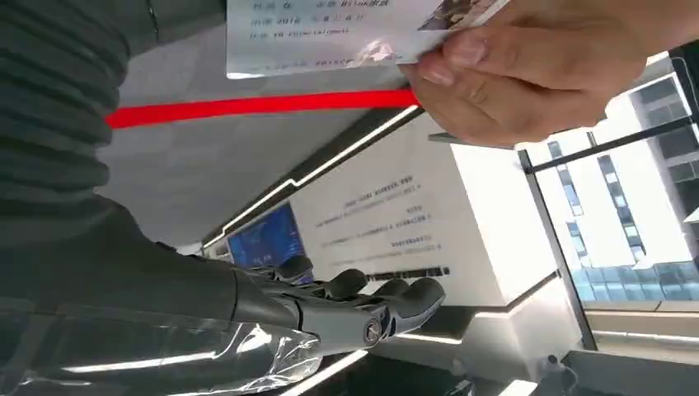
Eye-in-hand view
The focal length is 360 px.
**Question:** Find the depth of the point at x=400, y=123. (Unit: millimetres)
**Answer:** Its depth is about 3602 millimetres.

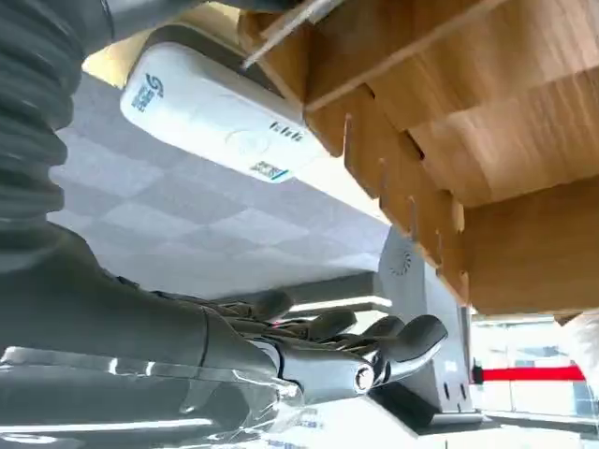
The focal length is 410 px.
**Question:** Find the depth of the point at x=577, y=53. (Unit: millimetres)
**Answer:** Its depth is about 121 millimetres.

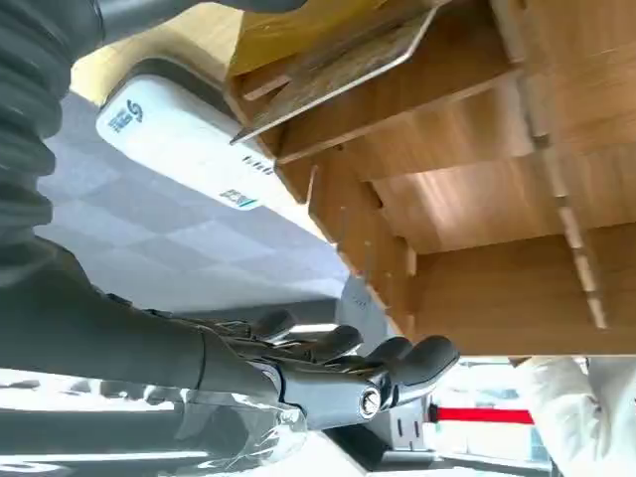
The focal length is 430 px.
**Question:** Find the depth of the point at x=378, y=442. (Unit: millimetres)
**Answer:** Its depth is about 1208 millimetres.

